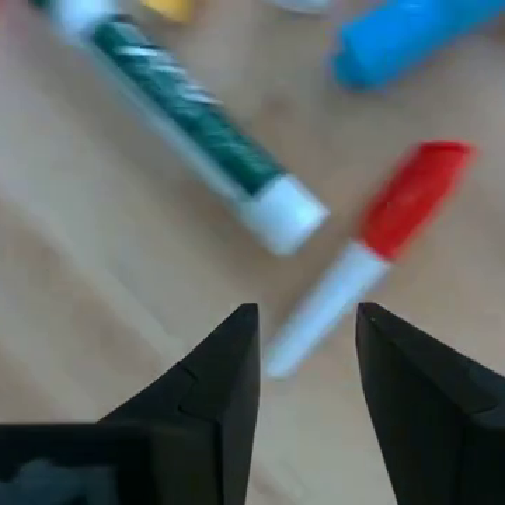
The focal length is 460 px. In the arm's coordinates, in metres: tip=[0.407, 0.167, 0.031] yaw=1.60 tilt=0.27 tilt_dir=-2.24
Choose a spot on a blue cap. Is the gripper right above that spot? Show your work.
Blue cap: at (392, 37)
Where the gripper would land: (328, 297)
Gap right in the image ≈ 0.015 m
Gap up in the image ≈ 0.070 m
Image right, in the arm's axes = (cos(yaw), sin(yaw)) = (cos(1.60), sin(1.60)) = (-0.029, 1.000)
Image up, in the arm's axes = (-sin(yaw), cos(yaw)) = (-1.000, -0.029)
Move = gap right × image right + gap up × image up = 0.015 × (-0.029, 1.000) + 0.070 × (-1.000, -0.029) = (-0.070, 0.013) m
Goal = tip + move = (0.407, 0.167) + (-0.070, 0.013) = (0.337, 0.180) m
Distance to move = √((-0.070)² + 0.013²) = 0.071 m
Lined up (within 0.02 m)? 0.071 ≥ 0.02, so no
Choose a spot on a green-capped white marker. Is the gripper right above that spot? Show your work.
Green-capped white marker: at (277, 205)
Where the gripper would land: (328, 297)
Gap right in the image ≈ -0.013 m
Gap up in the image ≈ 0.027 m
Image right, in the arm's axes = (cos(yaw), sin(yaw)) = (cos(1.60), sin(1.60)) = (-0.029, 1.000)
Image up, in the arm's axes = (-sin(yaw), cos(yaw)) = (-1.000, -0.029)
Move = gap right × image right + gap up × image up = -0.013 × (-0.029, 1.000) + 0.027 × (-1.000, -0.029) = (-0.027, -0.014) m
Goal = tip + move = (0.407, 0.167) + (-0.027, -0.014) = (0.380, 0.153) m
Distance to move = √((-0.027)² + (-0.014)²) = 0.030 m
Lined up (within 0.02 m)? 0.030 ≥ 0.02, so no
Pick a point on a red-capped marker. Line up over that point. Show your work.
Red-capped marker: at (404, 208)
Where the gripper would land: (328, 297)
Gap right in the image ≈ 0.020 m
Gap up in the image ≈ 0.026 m
Image right, in the arm's axes = (cos(yaw), sin(yaw)) = (cos(1.60), sin(1.60)) = (-0.029, 1.000)
Image up, in the arm's axes = (-sin(yaw), cos(yaw)) = (-1.000, -0.029)
Move = gap right × image right + gap up × image up = 0.020 × (-0.029, 1.000) + 0.026 × (-1.000, -0.029) = (-0.027, 0.019) m
Goal = tip + move = (0.407, 0.167) + (-0.027, 0.019) = (0.380, 0.186) m
Distance to move = √((-0.027)² + 0.019²) = 0.033 m
Already lined up (within 0.02 m)? 0.033 ≥ 0.02, so no
